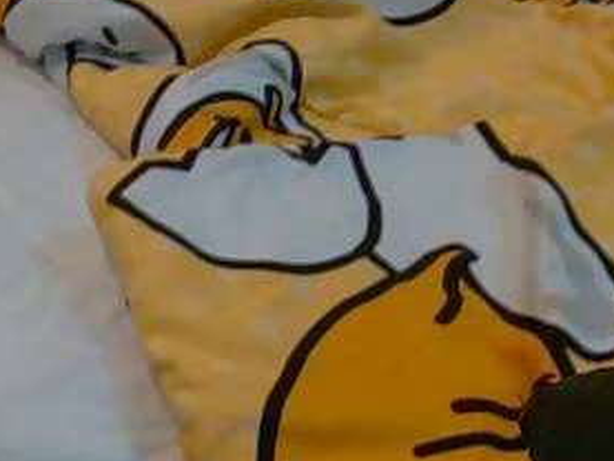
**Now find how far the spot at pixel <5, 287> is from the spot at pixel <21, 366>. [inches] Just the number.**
1.9

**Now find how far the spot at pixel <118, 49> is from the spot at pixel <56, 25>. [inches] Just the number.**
1.6

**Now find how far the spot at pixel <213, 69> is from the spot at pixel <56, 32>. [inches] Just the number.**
4.5

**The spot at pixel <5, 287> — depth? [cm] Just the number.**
37.1

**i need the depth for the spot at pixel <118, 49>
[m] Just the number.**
0.507

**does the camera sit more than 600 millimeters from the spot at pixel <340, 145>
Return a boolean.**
False

